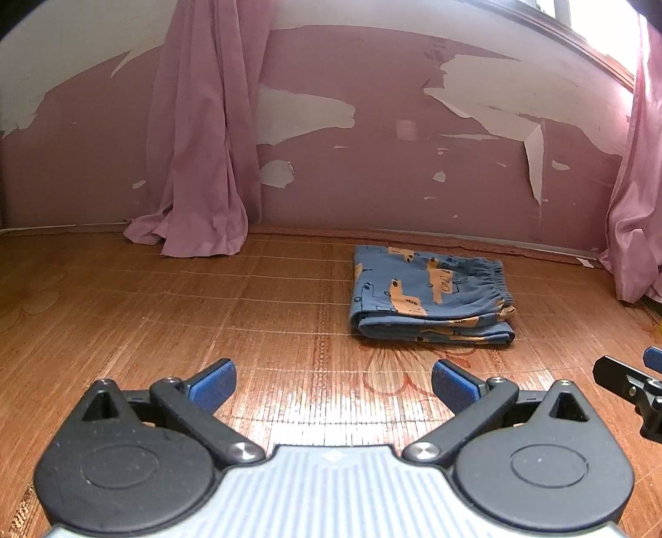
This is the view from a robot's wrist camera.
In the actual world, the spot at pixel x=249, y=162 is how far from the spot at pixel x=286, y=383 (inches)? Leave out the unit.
17.4
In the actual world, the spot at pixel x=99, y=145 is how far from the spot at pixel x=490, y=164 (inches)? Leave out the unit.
35.3
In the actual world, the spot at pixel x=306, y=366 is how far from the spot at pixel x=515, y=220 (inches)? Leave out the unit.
24.1
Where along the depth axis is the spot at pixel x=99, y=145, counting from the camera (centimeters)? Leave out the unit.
52.4
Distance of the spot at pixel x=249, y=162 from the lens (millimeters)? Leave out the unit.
543
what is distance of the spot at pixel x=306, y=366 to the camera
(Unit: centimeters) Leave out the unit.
28.9
